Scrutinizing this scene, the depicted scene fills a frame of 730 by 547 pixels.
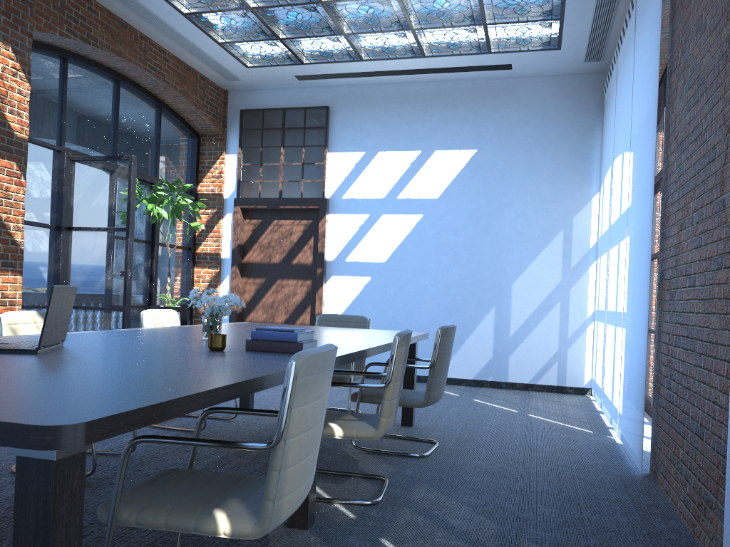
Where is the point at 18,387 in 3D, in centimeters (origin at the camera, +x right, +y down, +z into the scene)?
(-94, 24, 172)

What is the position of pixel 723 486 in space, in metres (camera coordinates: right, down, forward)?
(1.48, 0.78, 2.61)

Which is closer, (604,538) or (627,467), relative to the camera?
(604,538)

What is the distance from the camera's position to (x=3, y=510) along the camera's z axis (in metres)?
3.03

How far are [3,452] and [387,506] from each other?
2.55 metres

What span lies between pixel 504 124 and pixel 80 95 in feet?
16.6

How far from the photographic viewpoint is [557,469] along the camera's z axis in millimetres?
4218

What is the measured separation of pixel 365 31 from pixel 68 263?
4.07m

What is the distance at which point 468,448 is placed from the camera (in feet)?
15.5

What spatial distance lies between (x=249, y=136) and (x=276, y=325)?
14.2 ft

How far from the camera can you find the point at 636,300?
4571mm

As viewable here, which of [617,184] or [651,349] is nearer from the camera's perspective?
[617,184]

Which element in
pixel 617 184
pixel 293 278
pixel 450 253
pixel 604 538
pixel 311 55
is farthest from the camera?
pixel 293 278

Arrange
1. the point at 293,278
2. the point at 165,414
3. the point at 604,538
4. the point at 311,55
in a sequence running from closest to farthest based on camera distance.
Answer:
the point at 165,414
the point at 604,538
the point at 311,55
the point at 293,278

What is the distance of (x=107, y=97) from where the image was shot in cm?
733

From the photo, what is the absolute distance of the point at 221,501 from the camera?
207cm

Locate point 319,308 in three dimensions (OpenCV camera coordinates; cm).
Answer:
(-62, 14, 866)

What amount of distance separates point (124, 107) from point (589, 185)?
5766 millimetres

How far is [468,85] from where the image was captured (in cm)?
825

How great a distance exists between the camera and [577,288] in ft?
25.8

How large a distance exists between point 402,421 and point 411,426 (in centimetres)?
9

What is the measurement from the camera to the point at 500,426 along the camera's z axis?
559cm
